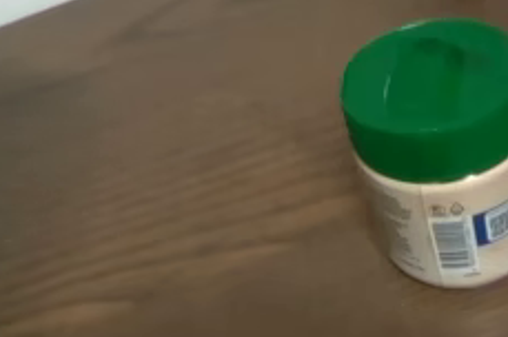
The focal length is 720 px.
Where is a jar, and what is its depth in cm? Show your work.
Location: (435, 94)
Edges: (420, 22), (473, 285)
Span in pixels = √((473 − 420)² + (285 − 22)²) = 268 px
Actual span ≈ 10.1 cm
Depth = focal length × actual span / span in pixels = 720 × 10.1 / 268 = 27.1 cm
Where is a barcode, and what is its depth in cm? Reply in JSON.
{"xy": [451, 229], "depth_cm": 25.6}
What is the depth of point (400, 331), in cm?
27.1
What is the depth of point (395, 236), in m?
0.272
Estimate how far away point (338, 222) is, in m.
0.325
